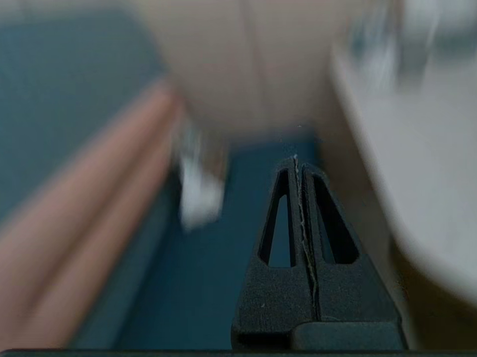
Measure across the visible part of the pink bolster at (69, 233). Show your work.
Actual size ≈ 22.4 cm
Edges: (33, 196), (109, 273)
Size in the image = sqrt((109 - 33)^2 + (273 - 196)^2) = 108 px
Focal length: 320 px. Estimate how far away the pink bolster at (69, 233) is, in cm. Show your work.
Distance from the camera = focal length * actual size / size in the image = 320 * 22.4 / 108 = 66.4 cm
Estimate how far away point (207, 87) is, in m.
1.477
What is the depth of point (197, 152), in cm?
118.9
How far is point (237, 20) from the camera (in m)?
1.310
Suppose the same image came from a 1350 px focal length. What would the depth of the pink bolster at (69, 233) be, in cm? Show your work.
Distance from the camera = focal length * actual size / size in the image = 1350 * 22.4 / 108 = 280.0 cm
